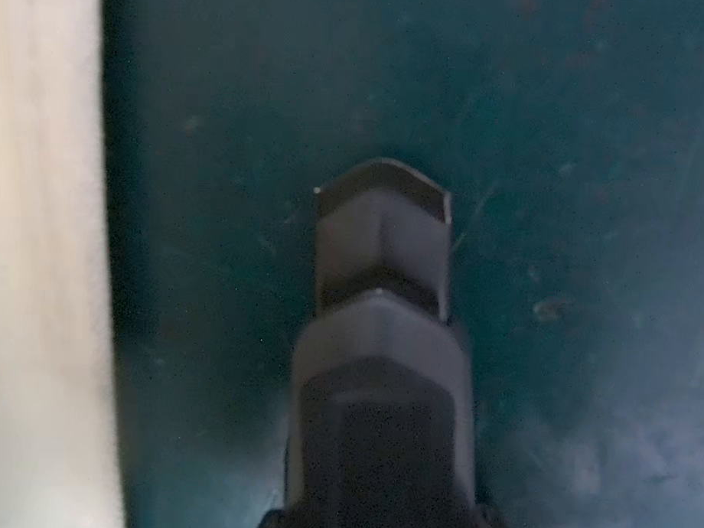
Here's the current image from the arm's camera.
1. What's the depth of the point at 418,145 in this frame?
7.8 cm.
2. For the log: distance between the point at 640,320 and the point at 113,37?
9.3 cm.
3. Estimate the camera's range to the point at 558,327.
8.3 cm.
4. How far into the scene is the point at 640,320, counting from the camera?
8.1 cm.
